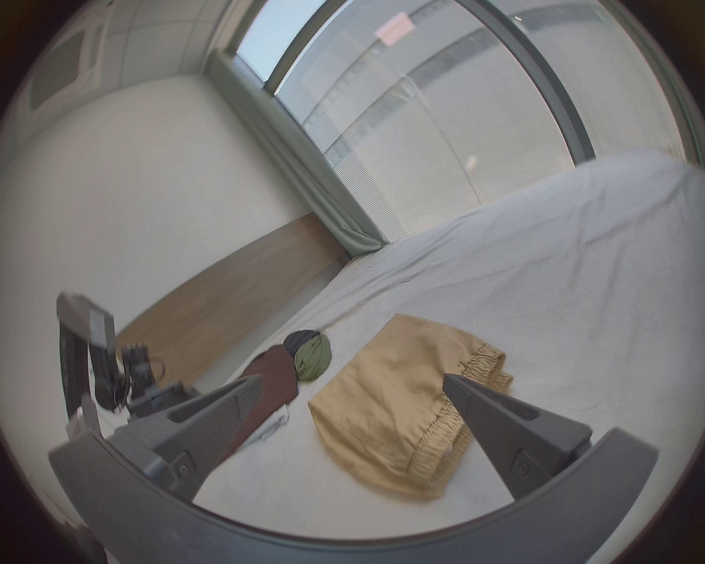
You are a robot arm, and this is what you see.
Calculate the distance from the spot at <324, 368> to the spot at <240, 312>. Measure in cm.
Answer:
It's about 66.9 cm.
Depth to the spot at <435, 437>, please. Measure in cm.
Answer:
The spot at <435, 437> sits about 14.0 cm away.
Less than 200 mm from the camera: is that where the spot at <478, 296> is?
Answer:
no
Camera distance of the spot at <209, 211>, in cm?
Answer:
Roughly 91.4 cm.
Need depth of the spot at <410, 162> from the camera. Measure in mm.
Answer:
That's 1015 mm.
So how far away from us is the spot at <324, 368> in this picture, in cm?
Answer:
43.1 cm from the camera.
